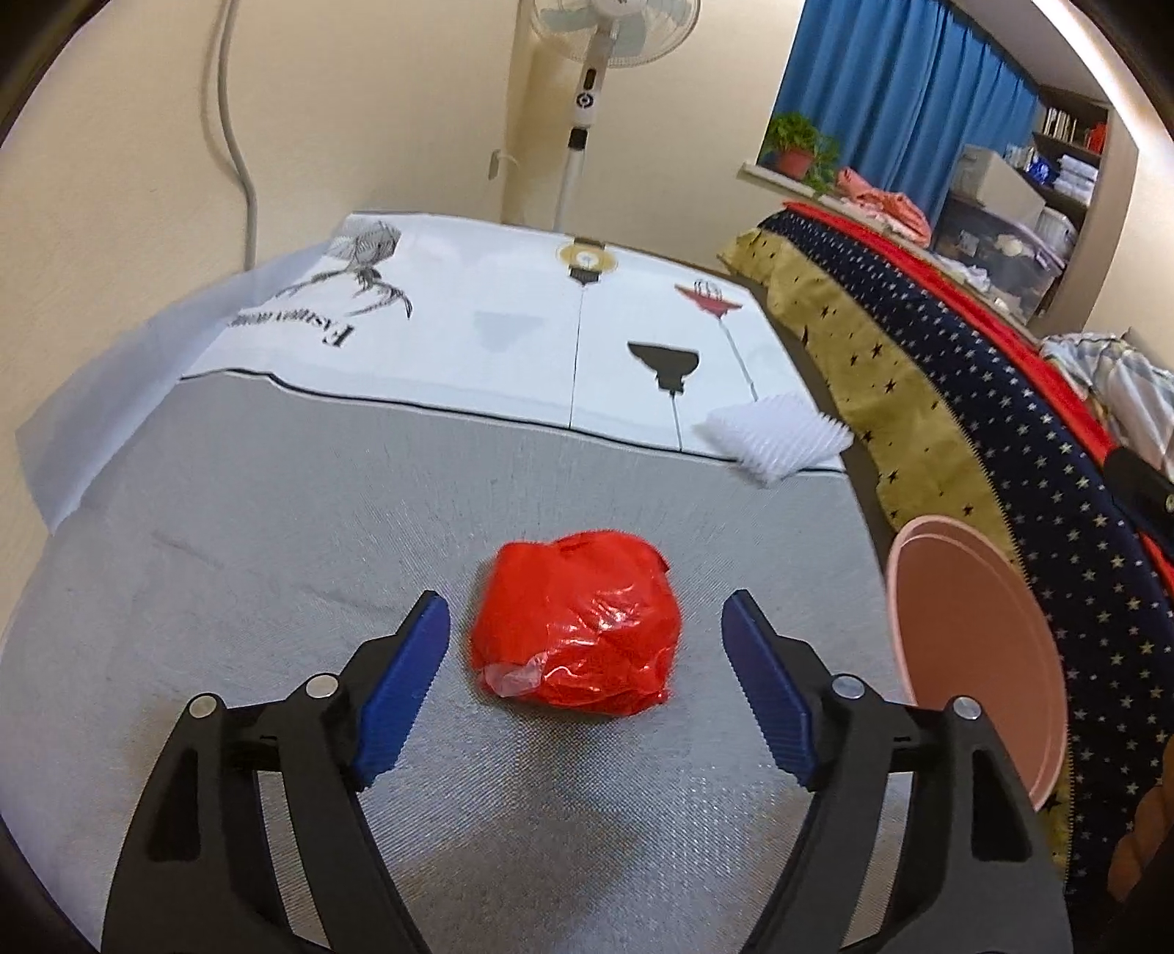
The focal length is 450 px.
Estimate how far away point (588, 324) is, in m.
0.35
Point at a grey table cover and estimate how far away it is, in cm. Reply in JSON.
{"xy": [257, 558], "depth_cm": 15.4}
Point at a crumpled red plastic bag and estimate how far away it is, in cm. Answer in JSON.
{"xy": [580, 621], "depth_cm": 14.3}
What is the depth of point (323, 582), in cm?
15.6
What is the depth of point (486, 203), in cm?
107.1
